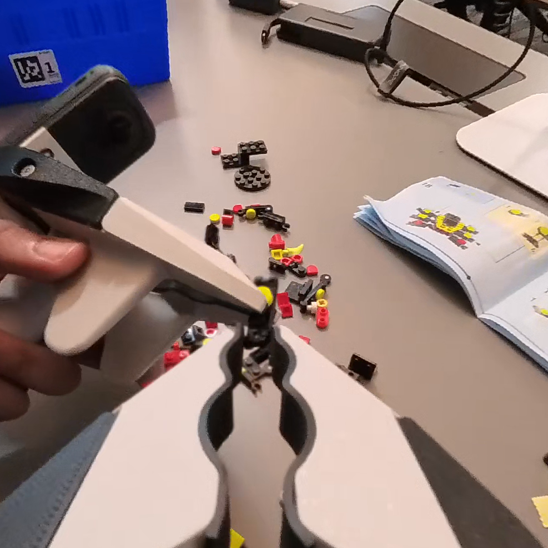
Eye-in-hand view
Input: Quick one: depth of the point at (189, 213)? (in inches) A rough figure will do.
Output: approximately 15 inches
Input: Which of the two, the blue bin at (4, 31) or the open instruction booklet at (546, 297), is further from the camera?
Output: the blue bin
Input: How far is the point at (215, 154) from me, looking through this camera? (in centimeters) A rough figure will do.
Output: approximately 44 centimeters
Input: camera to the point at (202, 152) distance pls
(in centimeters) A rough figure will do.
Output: approximately 45 centimeters
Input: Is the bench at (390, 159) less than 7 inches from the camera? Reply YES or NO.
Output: NO
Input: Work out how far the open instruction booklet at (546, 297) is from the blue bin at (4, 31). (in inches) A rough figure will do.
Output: approximately 20 inches
